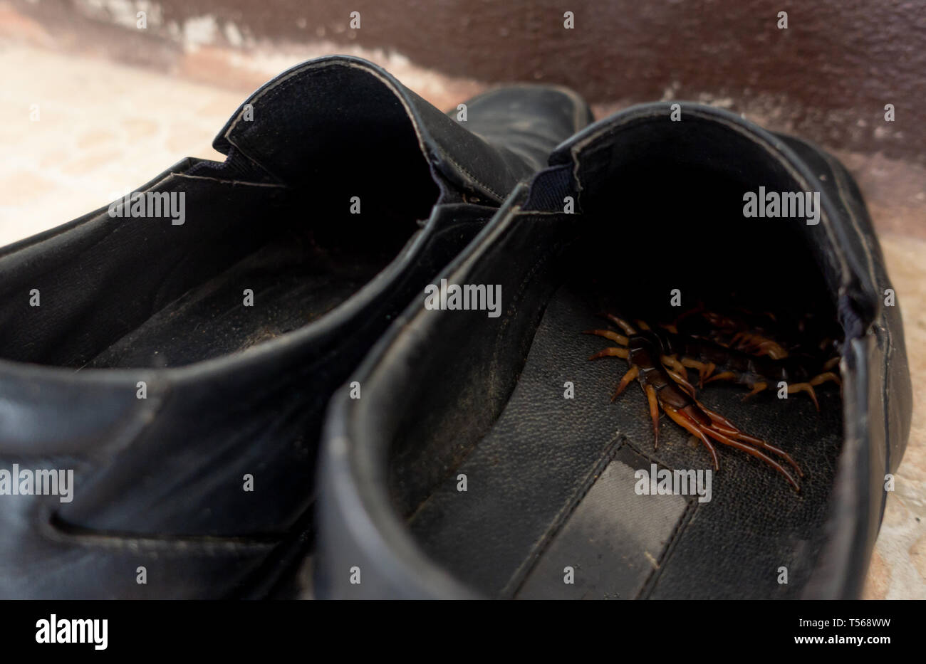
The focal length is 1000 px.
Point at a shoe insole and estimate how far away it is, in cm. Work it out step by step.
Pixel: (595, 487)
Edges: (446, 479), (828, 494)
Size in the image = √((828 - 446)² + (494 - 479)²) = 382 px
True size ≈ 6.7 cm
Distance = focal length · true size / size in the image = 1000 · 6.7 / 382 = 17.5 cm
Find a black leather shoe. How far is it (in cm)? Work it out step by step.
Pixel: (588, 464)
Edges: (315, 561), (880, 256)
Size in the image = √((880 - 315)² + (561 - 256)²) = 642 px
True size ≈ 11.2 cm
Distance = focal length · true size / size in the image = 1000 · 11.2 / 642 = 17.4 cm
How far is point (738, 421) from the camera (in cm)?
18.9
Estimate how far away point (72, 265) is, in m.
0.179
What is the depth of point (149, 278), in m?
0.194
